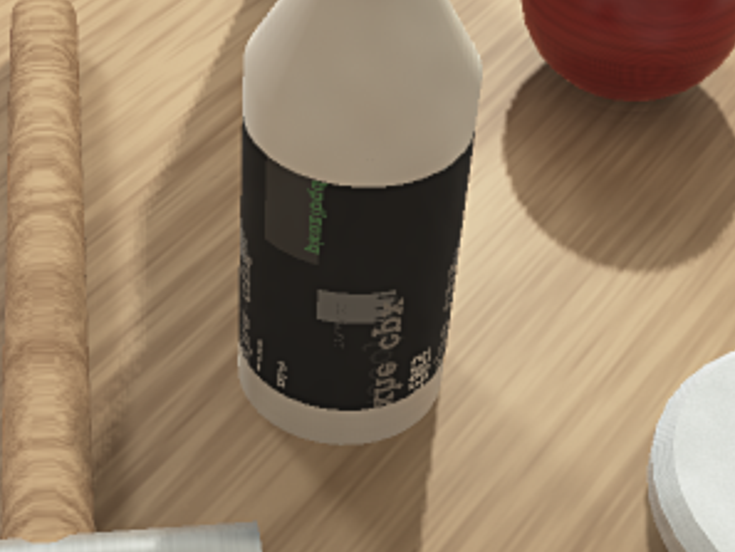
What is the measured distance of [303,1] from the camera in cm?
40.5

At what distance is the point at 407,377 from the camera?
472 mm

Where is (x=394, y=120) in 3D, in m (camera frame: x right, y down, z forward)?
(0.007, -0.039, 0.405)

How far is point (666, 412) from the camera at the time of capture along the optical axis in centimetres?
48.3

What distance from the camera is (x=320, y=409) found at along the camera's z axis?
1.555ft

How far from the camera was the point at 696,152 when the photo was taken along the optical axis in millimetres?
596

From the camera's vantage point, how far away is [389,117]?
1.327 ft

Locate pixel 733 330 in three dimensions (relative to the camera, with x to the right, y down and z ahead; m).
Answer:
(0.116, 0.017, 0.530)

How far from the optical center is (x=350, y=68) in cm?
40.1

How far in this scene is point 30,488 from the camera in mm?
432

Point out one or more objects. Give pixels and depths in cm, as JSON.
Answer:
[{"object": "hammer", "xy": [43, 441], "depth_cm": 44.3}, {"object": "bottle", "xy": [355, 169], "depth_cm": 41.2}]
